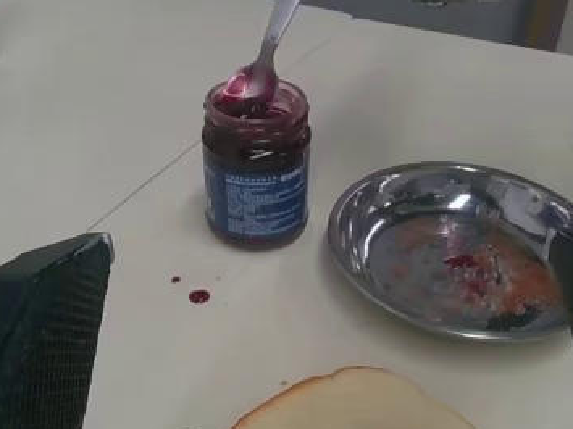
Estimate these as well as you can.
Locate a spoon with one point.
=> <284, 5>
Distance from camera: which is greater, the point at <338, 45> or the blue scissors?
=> no blue scissors visible
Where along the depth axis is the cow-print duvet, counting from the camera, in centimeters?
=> not in this picture
